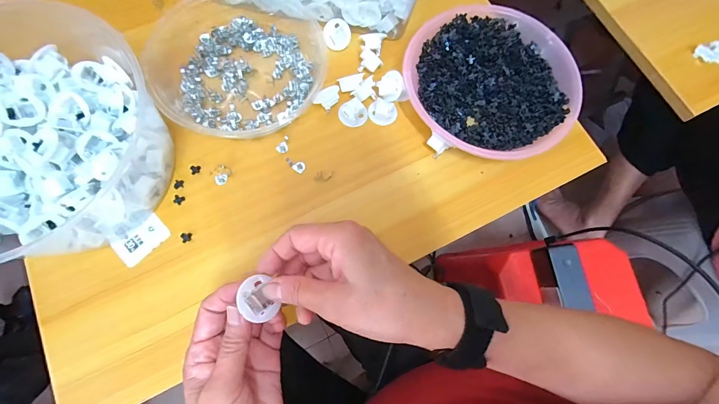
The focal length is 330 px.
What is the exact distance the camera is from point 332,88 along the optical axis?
363 mm

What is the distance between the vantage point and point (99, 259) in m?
0.36

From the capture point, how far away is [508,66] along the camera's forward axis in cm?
38.6

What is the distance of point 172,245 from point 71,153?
0.393ft

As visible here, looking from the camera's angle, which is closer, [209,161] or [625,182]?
[209,161]

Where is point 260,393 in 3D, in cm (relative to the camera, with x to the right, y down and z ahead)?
(-7.4, 14.2, 24.2)

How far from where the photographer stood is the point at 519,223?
2.808 ft

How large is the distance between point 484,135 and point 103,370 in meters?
0.44

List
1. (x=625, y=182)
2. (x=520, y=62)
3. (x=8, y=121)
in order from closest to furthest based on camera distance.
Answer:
1. (x=8, y=121)
2. (x=520, y=62)
3. (x=625, y=182)

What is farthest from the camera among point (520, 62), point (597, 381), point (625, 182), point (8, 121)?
point (625, 182)

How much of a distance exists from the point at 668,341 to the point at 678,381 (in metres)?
0.03

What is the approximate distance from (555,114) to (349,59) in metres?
0.25

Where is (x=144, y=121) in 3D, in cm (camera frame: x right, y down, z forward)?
(-21.7, -8.1, 32.7)

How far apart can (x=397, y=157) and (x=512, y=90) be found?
15.4 centimetres

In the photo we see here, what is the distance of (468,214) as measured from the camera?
0.35 meters

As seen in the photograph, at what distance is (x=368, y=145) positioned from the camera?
0.36 metres

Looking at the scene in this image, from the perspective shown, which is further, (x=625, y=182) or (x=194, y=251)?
(x=625, y=182)

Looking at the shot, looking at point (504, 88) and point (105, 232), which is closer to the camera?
point (105, 232)

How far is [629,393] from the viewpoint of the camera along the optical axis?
217 mm

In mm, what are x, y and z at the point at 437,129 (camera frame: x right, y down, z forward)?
(82, -76, 341)

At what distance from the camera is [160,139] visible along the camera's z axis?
1.087 ft

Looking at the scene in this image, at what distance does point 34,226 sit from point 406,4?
0.41 meters

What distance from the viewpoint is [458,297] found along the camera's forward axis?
0.705 feet
